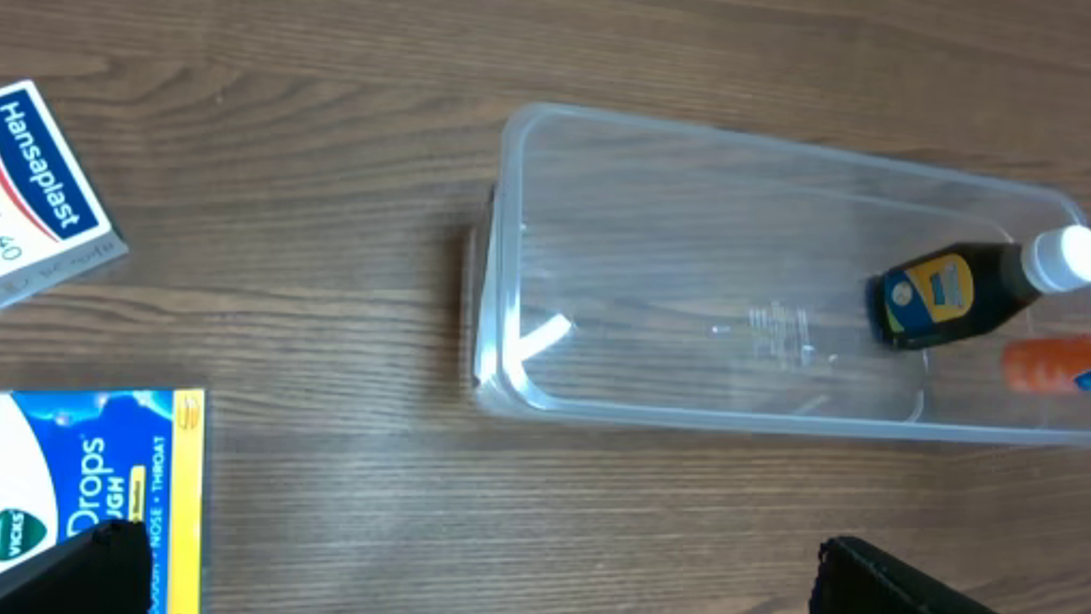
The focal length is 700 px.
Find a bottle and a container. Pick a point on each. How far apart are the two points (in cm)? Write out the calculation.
Bottle: at (952, 293), depth ≈ 37.6 cm
Container: at (684, 241), depth ≈ 41.2 cm
Gap in the image plane ≈ 14.0 cm
Depth gap = 41.2 - 37.6 = 3.6 cm
Distance = √(gap in the image plane² + depth gap²) = √(14.0² + 3.6²) = 14.5 cm
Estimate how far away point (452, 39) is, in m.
0.409
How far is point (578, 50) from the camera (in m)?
0.430
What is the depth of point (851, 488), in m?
0.400
